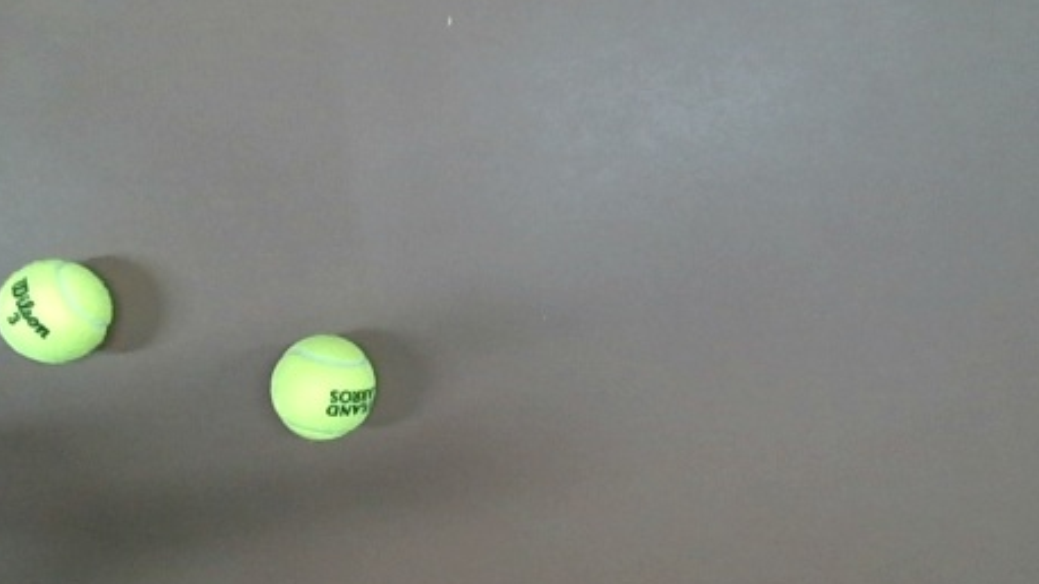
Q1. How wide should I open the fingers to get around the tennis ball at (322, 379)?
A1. 6.8 cm

